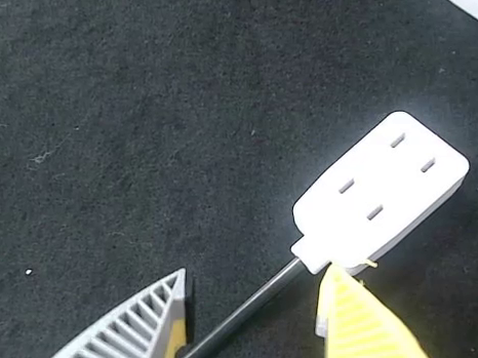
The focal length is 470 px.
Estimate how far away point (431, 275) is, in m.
0.149
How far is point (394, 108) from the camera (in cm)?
17.0
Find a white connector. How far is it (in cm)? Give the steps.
Location: (401, 171)
Edges: (301, 260), (439, 137)
Size in the image = √((439 − 301)² + (260 − 137)²) = 185 px
Real size ≈ 5.6 cm
Depth = focal length × real size ÷ size in the image = 470 × 5.6 ÷ 185 = 14.2 cm
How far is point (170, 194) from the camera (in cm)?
18.1
